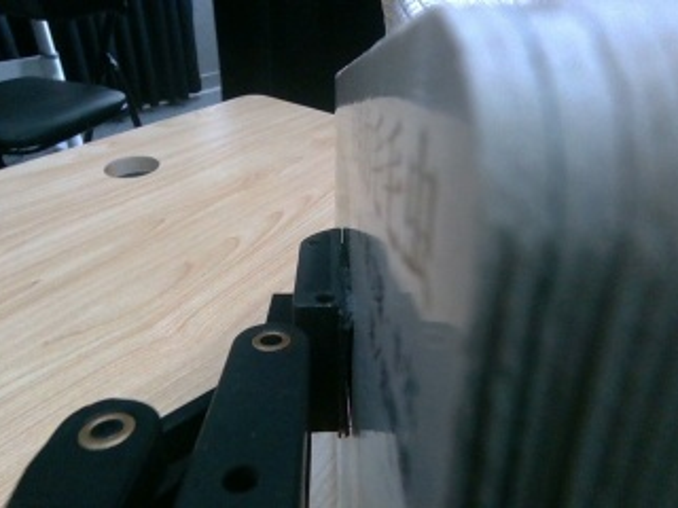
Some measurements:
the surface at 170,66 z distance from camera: 2.260 meters
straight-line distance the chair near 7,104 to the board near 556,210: 1.320 meters
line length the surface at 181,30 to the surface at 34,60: 0.831 meters
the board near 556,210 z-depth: 0.040 meters
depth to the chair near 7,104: 1.041 meters
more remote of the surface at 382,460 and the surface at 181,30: the surface at 181,30
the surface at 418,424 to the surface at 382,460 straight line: 0.022 meters
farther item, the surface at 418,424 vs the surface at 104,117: the surface at 104,117
